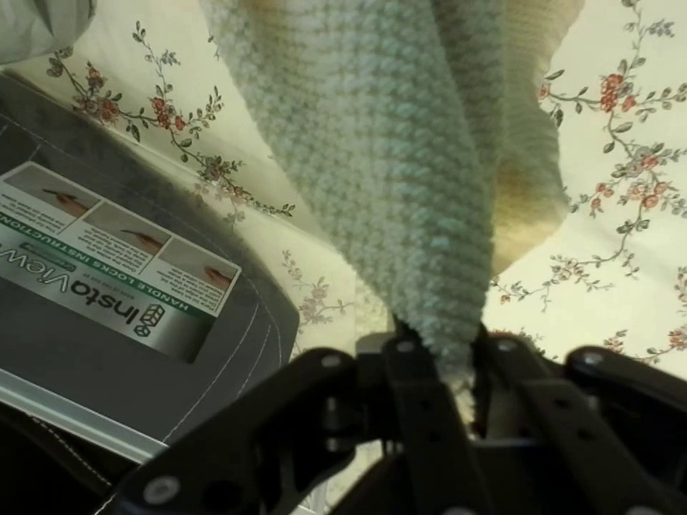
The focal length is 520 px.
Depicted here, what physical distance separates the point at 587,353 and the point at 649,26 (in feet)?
0.912

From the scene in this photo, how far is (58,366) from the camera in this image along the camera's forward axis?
0.245 m

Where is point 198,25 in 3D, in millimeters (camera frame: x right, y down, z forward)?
(-102, -164, 370)

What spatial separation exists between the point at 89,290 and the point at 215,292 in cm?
8.0

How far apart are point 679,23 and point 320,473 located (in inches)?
13.22

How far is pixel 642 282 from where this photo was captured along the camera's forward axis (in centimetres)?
41.1

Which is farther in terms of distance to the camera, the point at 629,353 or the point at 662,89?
the point at 629,353

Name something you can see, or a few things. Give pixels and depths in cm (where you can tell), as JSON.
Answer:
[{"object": "towel", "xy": [389, 144]}, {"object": "tub", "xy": [18, 392], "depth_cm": 22.5}]

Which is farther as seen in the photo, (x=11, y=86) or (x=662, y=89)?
(x=11, y=86)

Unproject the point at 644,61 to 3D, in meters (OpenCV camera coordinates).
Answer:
(0.185, -0.120, 0.326)

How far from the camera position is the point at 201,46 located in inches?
14.84

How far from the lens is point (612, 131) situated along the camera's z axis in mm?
356

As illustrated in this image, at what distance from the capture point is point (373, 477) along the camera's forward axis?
8.9cm

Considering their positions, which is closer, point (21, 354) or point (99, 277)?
point (21, 354)

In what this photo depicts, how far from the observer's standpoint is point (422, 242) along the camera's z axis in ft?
0.418

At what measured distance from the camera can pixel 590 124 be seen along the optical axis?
355mm

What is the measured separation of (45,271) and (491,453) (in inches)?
10.64

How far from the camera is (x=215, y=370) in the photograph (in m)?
0.303
